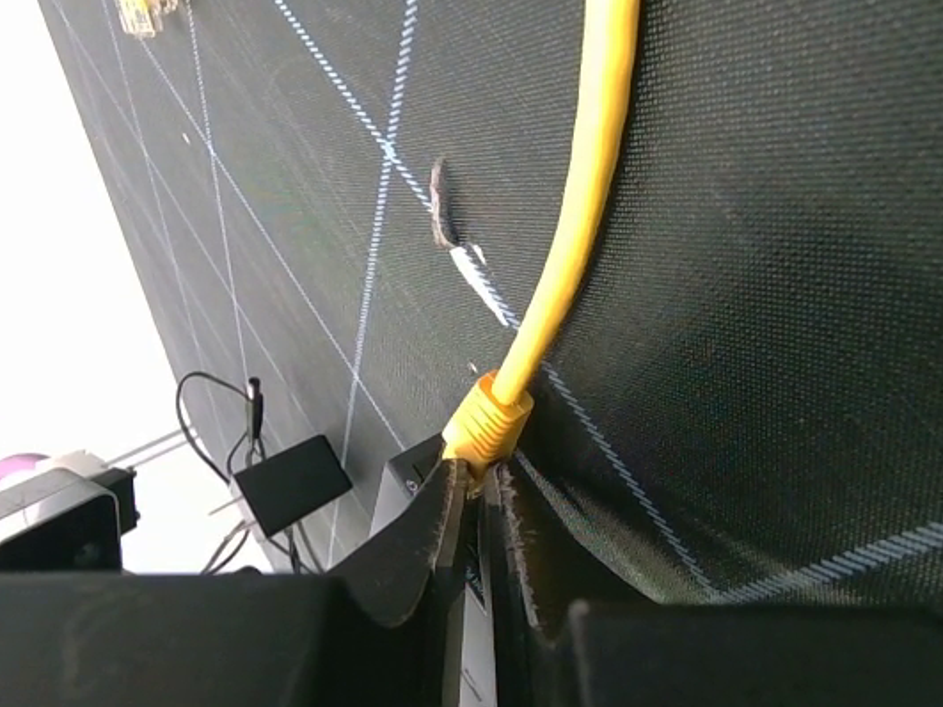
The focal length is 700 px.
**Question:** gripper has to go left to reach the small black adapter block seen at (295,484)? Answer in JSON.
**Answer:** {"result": true}

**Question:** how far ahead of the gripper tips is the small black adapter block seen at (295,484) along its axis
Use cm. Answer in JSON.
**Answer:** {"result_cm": 8.2}

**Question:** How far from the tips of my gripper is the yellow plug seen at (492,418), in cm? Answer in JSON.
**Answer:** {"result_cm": 2.0}

